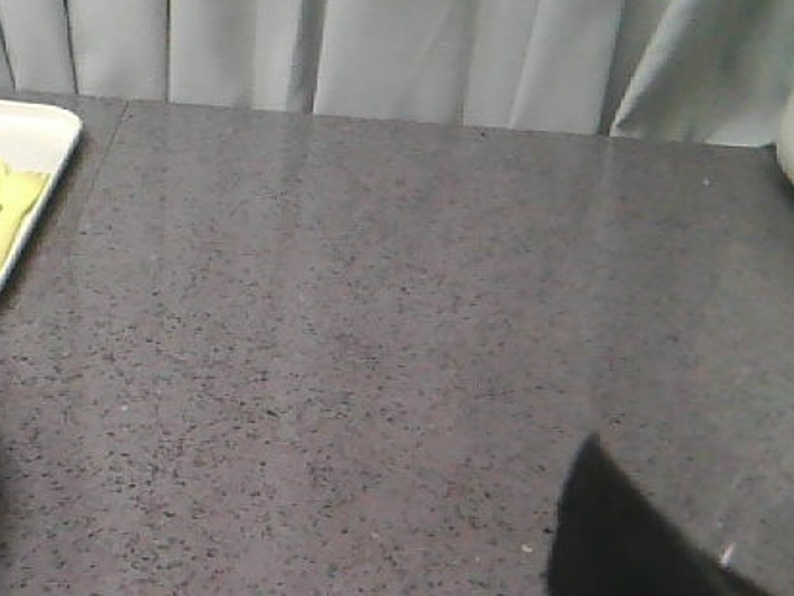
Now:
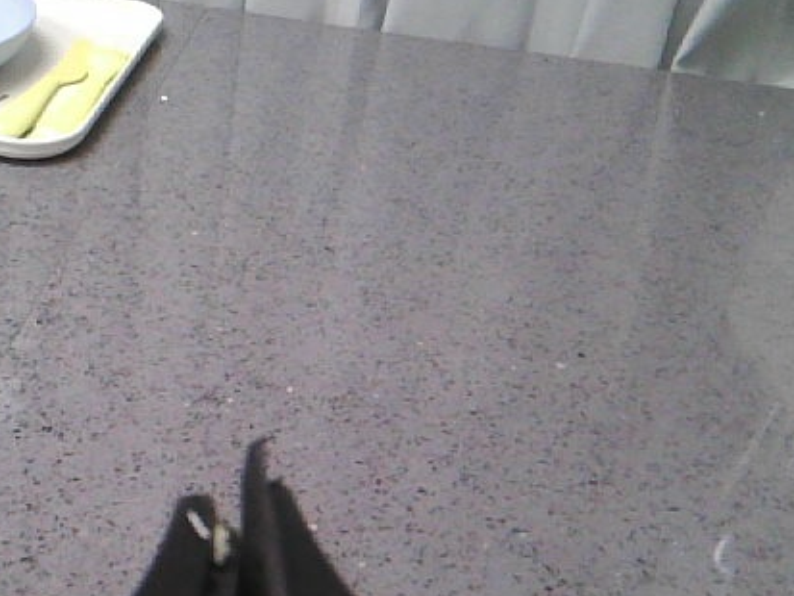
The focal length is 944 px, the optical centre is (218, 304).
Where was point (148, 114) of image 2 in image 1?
[70, 249]
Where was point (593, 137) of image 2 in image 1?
[538, 230]
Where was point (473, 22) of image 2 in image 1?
[406, 99]
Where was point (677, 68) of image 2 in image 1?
[616, 132]
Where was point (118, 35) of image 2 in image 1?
[33, 152]
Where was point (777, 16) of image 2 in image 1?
[714, 72]
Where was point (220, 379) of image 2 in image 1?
out of view
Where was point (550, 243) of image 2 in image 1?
[504, 377]
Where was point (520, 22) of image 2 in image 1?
[453, 96]
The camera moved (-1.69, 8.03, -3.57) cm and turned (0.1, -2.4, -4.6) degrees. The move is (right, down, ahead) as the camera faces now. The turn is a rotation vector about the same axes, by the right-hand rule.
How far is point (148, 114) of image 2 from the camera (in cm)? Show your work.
Same point in image 1: (70, 249)
Lens distortion: small
Corrected for the turn = (70, 249) rotated by (-0.1, 2.4, 4.6) degrees = (115, 241)
Shift in y = 241 − 114 = 127 px
Pixels from centre = 241 − 304 = -63 px
Depth = (focal length × move down − pixels from centre × move ahead) ÷ shift = (944 × 8.03 − (-63) × (-3.57)) ÷ 127 = (7580.32 − 224.91) ÷ 127 = 7355.41 ÷ 127 = 57.9 cm
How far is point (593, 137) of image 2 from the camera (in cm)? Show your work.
Same point in image 1: (538, 230)
Lens distortion: small
Corrected for the turn = (538, 230) rotated by (-0.1, 2.4, 4.6) degrees = (588, 258)
Shift in y = 258 − 137 = 121 px
Pixels from centre = 258 − 304 = -46 px
Depth = (focal length × move down − pixels from centre × move ahead) ÷ shift = (944 × 8.03 − (-46) × (-3.57)) ÷ 121 = (7580.32 − 164.22) ÷ 121 = 7416.1 ÷ 121 = 61.3 cm
